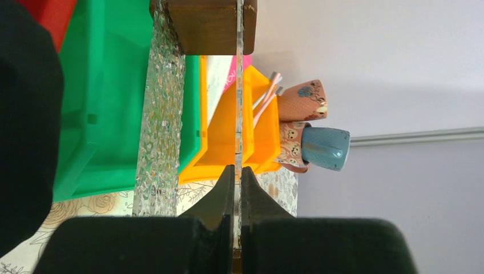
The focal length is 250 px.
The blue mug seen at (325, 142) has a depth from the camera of 455 millimetres.
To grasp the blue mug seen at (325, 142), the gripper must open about 84 millimetres.
